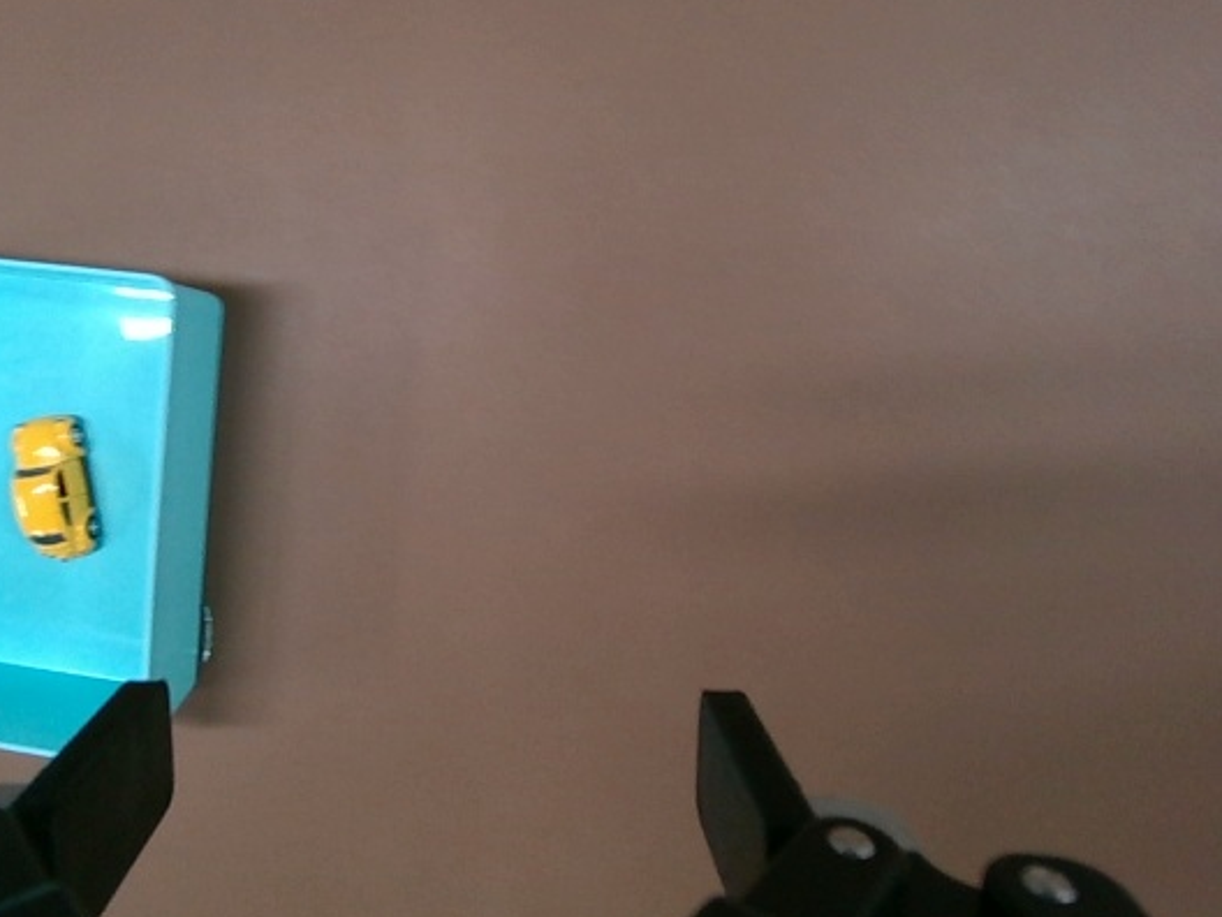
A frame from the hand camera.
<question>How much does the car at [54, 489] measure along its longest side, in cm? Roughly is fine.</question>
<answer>about 11cm</answer>
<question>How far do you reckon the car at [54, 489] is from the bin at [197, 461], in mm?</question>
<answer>about 115mm</answer>
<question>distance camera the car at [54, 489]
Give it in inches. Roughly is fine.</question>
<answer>about 25in</answer>
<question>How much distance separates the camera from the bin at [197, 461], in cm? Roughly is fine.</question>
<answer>about 63cm</answer>
